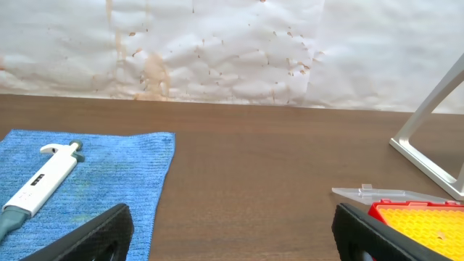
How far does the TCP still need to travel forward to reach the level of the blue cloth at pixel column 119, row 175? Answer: 204 millimeters
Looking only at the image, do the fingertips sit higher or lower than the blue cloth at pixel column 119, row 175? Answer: lower
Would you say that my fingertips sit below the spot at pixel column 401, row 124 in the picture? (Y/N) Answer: Y
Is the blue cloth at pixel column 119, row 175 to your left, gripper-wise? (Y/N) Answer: Y
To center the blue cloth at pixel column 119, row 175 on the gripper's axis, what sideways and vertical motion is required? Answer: left: 175 millimeters, down: 142 millimeters
